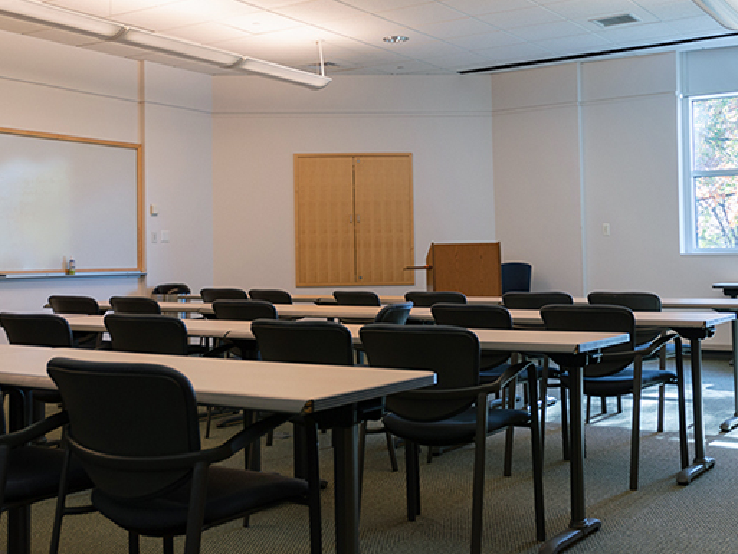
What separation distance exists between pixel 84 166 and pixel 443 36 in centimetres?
372

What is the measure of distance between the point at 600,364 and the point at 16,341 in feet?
9.18

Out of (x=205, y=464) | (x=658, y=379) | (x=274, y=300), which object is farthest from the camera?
(x=274, y=300)

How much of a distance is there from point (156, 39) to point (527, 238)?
16.5ft

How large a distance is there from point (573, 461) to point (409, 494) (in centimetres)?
63

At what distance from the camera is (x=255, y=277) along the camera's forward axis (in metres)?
9.23

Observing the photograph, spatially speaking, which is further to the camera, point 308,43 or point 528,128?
point 528,128

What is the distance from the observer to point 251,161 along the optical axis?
918 centimetres

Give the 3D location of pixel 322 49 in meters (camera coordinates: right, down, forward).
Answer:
(-0.46, -2.27, 7.97)

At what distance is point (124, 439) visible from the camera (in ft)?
5.56

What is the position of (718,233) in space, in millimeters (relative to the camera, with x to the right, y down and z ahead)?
(3710, -460, 8748)

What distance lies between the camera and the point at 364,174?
9378mm

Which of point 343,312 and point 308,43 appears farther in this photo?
point 308,43

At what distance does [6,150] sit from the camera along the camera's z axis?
7.03 m

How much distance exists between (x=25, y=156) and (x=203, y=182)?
2.22 meters

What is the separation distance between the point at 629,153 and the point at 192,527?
815 centimetres

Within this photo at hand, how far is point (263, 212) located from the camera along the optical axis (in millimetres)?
9245

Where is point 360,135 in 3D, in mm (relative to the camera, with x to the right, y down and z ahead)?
(-106, -1650, 9358)

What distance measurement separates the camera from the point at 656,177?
8739mm

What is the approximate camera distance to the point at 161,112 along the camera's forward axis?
332 inches

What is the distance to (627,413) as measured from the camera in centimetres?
525

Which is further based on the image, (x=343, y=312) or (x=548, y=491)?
(x=343, y=312)

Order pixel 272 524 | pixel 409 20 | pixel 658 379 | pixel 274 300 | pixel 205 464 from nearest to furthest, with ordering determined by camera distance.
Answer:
pixel 205 464, pixel 272 524, pixel 658 379, pixel 274 300, pixel 409 20
